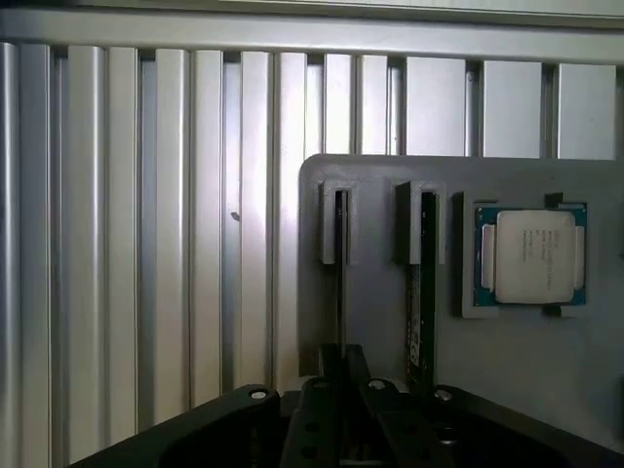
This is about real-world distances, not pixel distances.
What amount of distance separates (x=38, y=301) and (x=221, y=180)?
0.104 meters

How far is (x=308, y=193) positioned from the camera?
0.181 metres

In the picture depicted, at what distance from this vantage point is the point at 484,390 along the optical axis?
0.604 feet

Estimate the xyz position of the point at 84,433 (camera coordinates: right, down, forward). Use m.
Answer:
(-0.109, 0.093, 0.181)

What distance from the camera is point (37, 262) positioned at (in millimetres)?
179

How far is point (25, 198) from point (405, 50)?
19.6cm

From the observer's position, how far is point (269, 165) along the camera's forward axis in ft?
0.612

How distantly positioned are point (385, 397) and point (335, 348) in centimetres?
5.0

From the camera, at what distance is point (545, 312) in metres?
0.186

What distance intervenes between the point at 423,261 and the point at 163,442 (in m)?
0.117

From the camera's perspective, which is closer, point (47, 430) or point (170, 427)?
point (170, 427)

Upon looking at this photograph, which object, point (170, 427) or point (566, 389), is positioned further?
point (566, 389)

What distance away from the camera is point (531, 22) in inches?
7.69

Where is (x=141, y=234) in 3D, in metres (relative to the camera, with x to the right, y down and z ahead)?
(-0.082, -0.002, 0.185)

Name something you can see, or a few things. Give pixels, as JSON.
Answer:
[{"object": "ram", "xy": [341, 282]}]

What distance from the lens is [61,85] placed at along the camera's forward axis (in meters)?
0.181

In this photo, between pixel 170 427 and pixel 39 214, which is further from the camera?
pixel 39 214

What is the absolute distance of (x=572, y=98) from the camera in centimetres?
19.4
